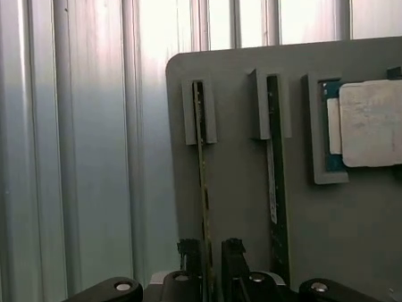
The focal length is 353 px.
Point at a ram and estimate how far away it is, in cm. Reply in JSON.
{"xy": [203, 180], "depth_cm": 18.2}
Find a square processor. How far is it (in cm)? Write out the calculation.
Location: (378, 123)
Edges: (380, 79), (384, 165)
Apparent span = √((384 - 380)² + (165 - 79)²) = 86 px
True span ≈ 4.3 cm
Distance from the camera = focal length · true span / apparent span = 353 · 4.3 / 86 = 17.6 cm
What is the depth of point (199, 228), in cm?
19.6
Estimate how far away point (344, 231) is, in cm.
19.1
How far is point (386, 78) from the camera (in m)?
0.188
